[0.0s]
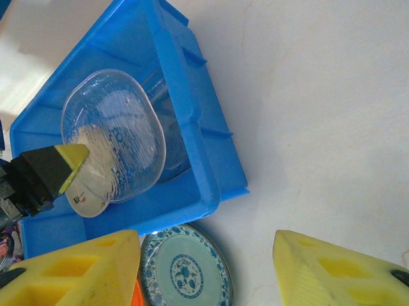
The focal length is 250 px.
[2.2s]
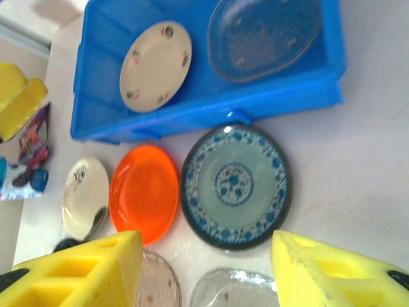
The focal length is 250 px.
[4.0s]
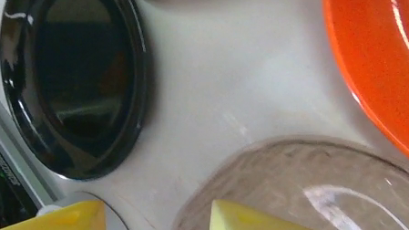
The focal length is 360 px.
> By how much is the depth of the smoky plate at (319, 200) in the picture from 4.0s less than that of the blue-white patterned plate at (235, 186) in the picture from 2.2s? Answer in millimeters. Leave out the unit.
155
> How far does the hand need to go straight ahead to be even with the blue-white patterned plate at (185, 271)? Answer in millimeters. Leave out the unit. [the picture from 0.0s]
146
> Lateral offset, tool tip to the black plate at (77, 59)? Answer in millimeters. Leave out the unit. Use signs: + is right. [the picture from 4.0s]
-52
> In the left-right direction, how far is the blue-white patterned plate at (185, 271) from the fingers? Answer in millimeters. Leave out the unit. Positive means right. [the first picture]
-25
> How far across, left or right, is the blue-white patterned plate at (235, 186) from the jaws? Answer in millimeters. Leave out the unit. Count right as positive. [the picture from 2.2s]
36
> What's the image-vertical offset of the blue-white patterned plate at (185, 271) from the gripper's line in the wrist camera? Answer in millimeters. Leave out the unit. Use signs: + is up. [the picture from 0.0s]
-204
